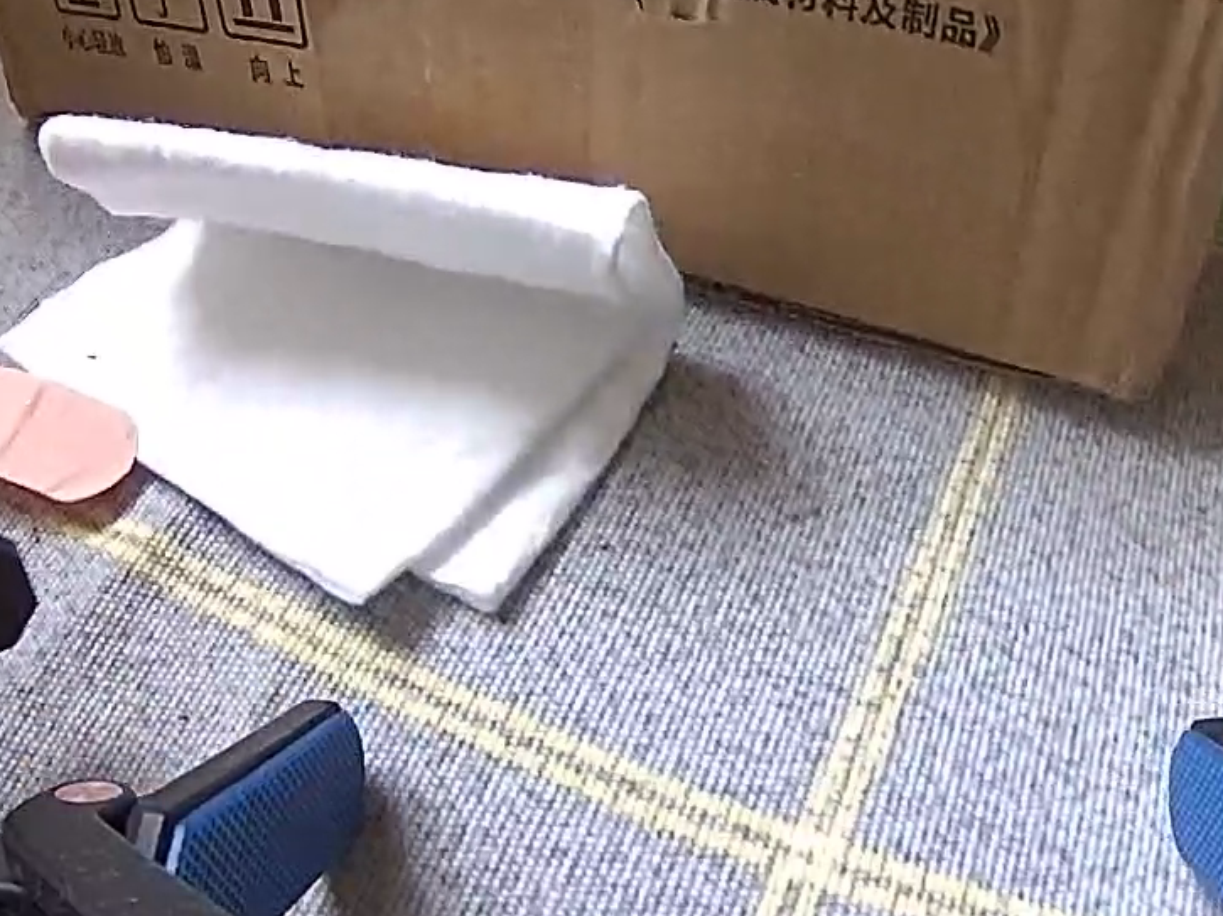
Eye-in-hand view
How wide is the white towel from the gripper's point of view in inches? A rough figure will do. Answer in JSON.
Answer:
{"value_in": 2}
From where this photo was taken, how far away is the white towel in inches? A rough figure will do. Answer in JSON.
Answer:
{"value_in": 8}
